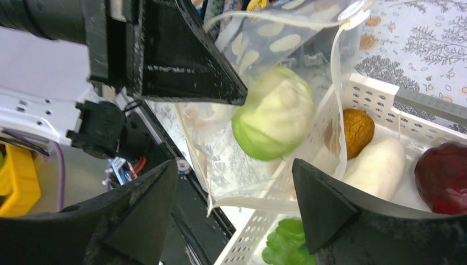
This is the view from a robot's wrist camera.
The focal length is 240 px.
For alignment with the white radish, would you move the gripper left or right?
A) right B) left
=> A
How far from the tips of my gripper is the white basket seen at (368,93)?
A) 333mm B) 215mm C) 517mm D) 800mm
=> B
Depth of the white radish from the viewer?
A) 153mm B) 421mm C) 92mm D) 253mm
=> D
